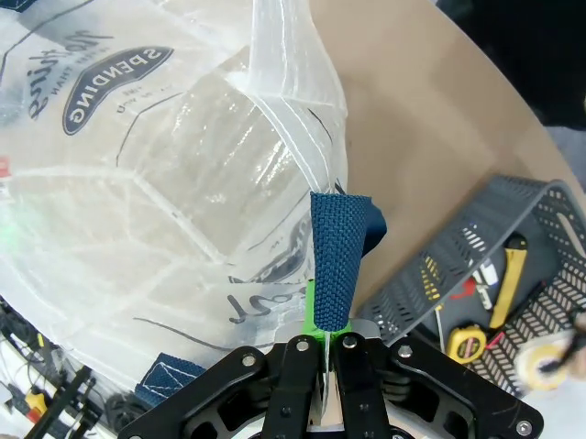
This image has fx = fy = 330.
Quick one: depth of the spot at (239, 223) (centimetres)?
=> 37.1 centimetres
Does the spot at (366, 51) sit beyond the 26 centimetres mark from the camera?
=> yes
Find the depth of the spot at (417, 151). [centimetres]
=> 37.9 centimetres
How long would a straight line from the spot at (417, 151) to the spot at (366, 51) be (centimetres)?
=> 13.5 centimetres
